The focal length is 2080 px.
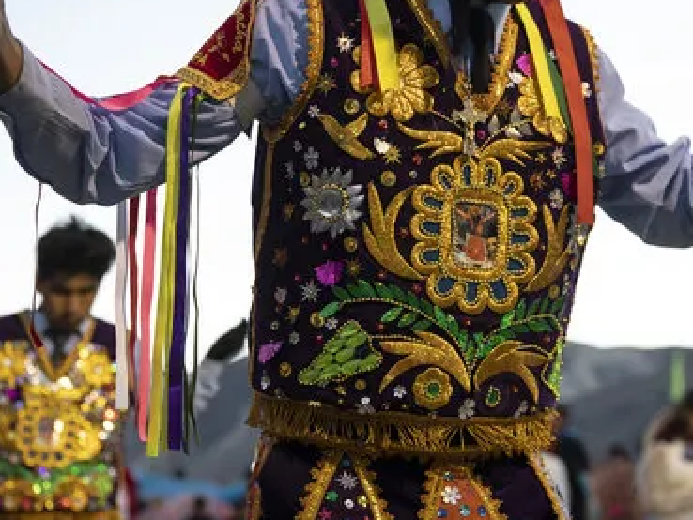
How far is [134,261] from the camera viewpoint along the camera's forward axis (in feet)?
12.3

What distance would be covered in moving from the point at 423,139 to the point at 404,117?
0.17 ft

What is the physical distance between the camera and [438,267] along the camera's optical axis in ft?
12.1

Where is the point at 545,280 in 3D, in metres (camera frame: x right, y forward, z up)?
(0.36, 3.74, -0.04)

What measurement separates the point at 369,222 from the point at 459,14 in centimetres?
45

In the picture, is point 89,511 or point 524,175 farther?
point 89,511

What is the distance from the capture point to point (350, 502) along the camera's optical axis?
11.9 ft

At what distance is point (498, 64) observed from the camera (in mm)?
3824

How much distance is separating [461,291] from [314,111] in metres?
0.41

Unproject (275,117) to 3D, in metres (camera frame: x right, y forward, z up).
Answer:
(-0.13, 3.75, 0.26)

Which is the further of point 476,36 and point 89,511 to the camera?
point 89,511

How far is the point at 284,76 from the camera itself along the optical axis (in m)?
3.70

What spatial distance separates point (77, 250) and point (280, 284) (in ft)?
17.5

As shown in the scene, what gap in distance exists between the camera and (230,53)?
372 centimetres

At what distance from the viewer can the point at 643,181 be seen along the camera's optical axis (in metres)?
3.97

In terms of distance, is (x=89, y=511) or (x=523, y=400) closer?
(x=523, y=400)

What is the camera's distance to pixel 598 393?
25.0 metres

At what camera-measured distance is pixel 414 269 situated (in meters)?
3.66

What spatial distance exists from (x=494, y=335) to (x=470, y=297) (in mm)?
81

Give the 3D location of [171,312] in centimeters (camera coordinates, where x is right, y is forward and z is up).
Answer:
(-31, 371, -9)

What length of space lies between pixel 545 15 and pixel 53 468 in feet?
17.2
